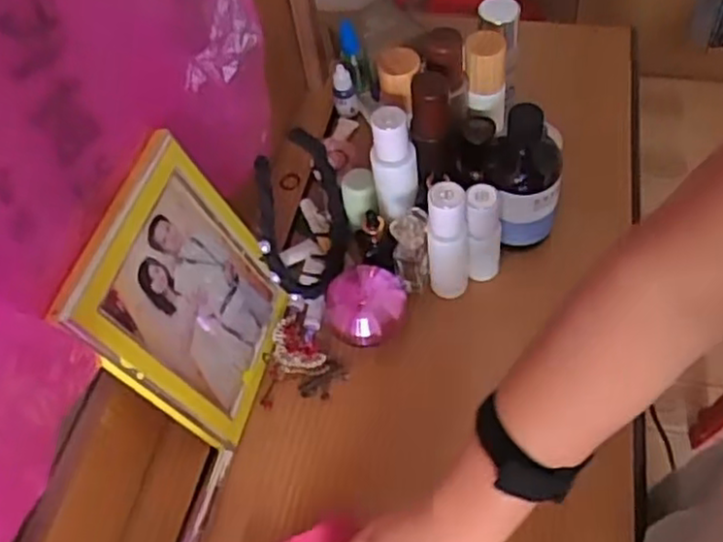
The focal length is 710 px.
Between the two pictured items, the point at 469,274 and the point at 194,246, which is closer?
the point at 194,246

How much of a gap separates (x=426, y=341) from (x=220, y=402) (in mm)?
195

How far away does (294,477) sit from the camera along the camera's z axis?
655 mm

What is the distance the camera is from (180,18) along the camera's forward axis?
541 millimetres

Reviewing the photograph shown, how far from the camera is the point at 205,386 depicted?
0.581m

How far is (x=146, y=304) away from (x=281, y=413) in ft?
0.597

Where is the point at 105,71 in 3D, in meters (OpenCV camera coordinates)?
(-0.196, -0.155, 0.551)

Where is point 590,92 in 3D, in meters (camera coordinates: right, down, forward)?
(0.271, -0.211, 0.798)

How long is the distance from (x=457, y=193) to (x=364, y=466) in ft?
0.885

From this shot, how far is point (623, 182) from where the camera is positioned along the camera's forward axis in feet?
2.616

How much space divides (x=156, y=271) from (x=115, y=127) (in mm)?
126

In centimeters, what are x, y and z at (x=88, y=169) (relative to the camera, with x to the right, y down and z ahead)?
(-17.8, -6.8, 47.7)

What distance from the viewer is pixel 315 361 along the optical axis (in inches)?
25.09

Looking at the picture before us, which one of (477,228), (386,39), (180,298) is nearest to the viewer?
(180,298)

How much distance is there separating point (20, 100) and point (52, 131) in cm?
3.1

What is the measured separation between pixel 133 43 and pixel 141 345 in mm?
229

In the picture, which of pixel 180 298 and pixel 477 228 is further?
pixel 477 228

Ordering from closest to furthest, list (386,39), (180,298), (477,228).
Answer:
1. (180,298)
2. (477,228)
3. (386,39)

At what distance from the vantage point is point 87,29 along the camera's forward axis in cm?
52.9

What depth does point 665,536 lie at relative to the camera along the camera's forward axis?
0.496 m

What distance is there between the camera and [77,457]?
0.517 m

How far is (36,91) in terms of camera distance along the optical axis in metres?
0.429

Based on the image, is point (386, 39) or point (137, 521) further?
point (386, 39)
